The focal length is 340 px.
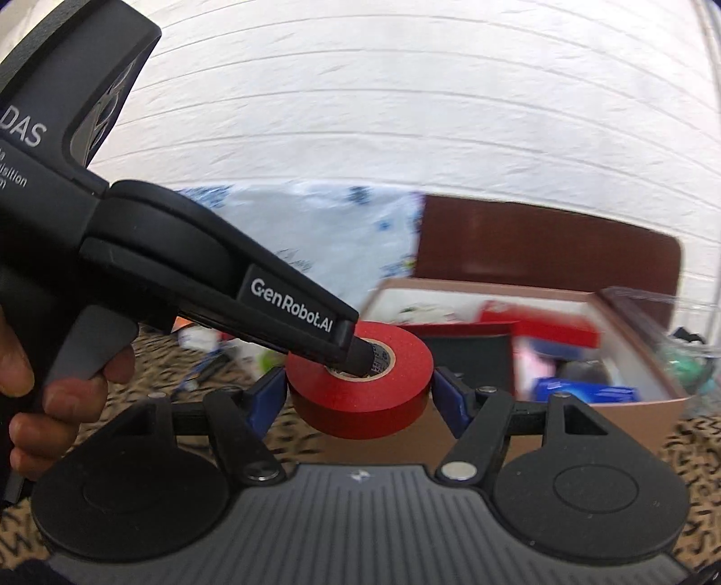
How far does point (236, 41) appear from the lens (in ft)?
1.52

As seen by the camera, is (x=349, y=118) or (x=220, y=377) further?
(x=349, y=118)

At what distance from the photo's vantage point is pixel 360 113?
0.47 meters

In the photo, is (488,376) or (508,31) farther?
(508,31)

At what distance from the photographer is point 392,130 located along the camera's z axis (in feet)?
1.55

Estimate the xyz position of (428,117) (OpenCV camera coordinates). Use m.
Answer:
(0.101, -0.271, 0.456)

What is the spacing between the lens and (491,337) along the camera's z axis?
27.0 centimetres

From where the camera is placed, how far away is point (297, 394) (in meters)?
0.12

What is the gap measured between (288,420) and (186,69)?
665 mm

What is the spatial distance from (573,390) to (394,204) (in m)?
0.34

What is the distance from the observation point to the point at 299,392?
0.12m

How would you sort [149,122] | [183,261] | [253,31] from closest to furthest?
[183,261] → [253,31] → [149,122]

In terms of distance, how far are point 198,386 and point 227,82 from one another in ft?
1.70

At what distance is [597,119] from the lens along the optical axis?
15.64 inches

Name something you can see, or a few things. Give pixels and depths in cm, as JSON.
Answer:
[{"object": "red tape roll", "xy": [361, 401], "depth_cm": 11.7}, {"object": "open box", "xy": [496, 288], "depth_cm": 42.5}]

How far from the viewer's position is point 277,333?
9.4 cm

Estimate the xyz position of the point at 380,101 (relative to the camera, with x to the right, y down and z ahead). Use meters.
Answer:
(0.028, -0.302, 0.461)

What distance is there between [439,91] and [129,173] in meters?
0.65
